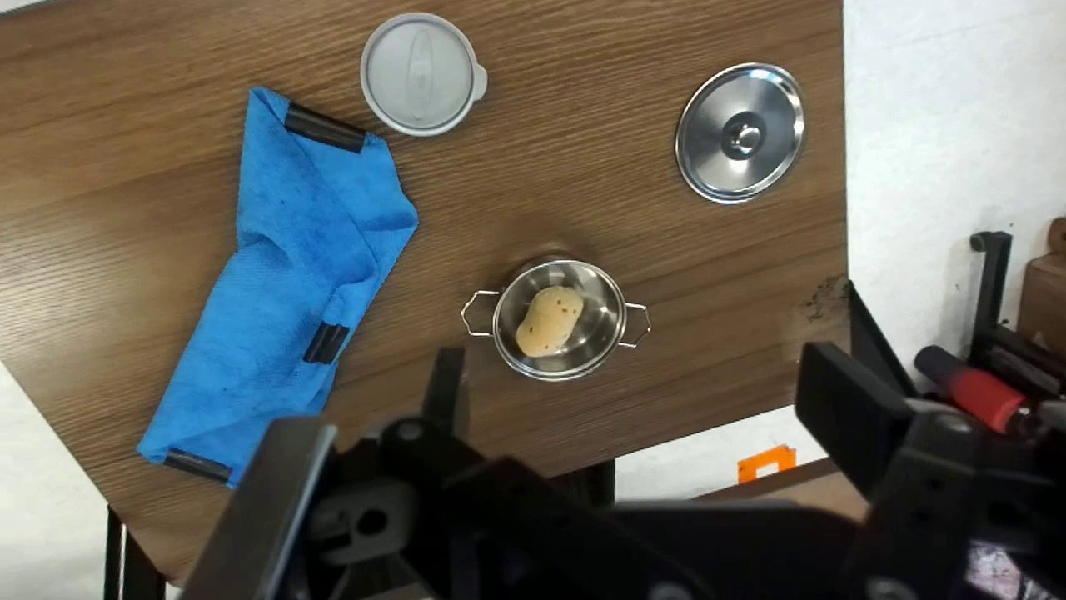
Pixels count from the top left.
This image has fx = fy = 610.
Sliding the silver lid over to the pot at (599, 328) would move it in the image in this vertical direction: down.
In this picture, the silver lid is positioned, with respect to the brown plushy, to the right.
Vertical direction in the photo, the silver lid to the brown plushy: down.
